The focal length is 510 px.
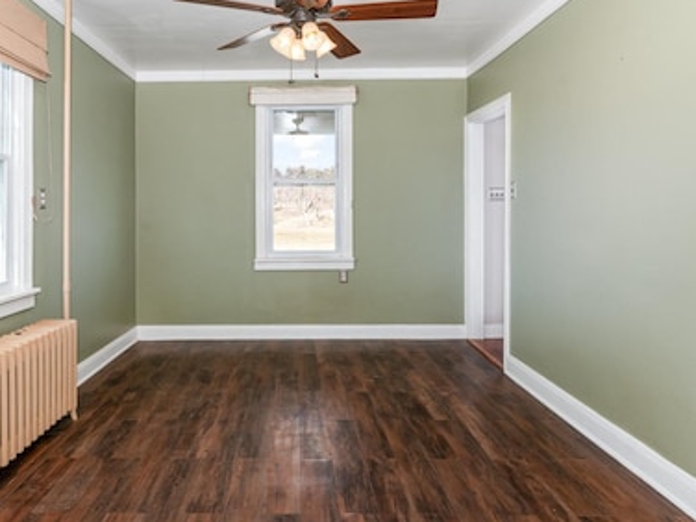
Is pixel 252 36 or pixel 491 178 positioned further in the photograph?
pixel 491 178

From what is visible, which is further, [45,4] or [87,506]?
[45,4]

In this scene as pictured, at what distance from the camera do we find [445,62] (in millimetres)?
4645

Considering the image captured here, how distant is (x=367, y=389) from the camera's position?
3694mm

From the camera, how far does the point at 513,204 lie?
13.1ft

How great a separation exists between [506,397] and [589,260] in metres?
1.16

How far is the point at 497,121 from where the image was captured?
195 inches

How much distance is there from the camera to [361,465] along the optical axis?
262 cm

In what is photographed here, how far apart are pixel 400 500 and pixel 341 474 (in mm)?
314

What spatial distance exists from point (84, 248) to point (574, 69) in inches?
135

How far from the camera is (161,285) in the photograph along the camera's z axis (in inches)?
189

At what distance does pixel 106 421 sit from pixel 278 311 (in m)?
2.14

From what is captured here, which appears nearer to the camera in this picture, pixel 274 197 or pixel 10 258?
pixel 10 258

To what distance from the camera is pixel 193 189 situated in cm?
475

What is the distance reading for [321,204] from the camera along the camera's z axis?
498 centimetres

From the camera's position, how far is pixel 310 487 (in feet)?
7.86

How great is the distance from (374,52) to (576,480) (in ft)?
10.8

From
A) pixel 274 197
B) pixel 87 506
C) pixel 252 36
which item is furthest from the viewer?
pixel 274 197

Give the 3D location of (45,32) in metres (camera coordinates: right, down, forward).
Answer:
(-1.79, -1.35, 2.72)

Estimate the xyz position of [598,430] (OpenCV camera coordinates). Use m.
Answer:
(1.29, 0.86, 2.98)

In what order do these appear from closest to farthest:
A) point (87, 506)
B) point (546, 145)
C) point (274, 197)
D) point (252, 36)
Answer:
point (87, 506) → point (252, 36) → point (546, 145) → point (274, 197)

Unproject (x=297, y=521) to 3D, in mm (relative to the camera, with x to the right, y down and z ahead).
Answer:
(-217, 1019, 2148)

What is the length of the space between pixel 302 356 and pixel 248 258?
42.7 inches
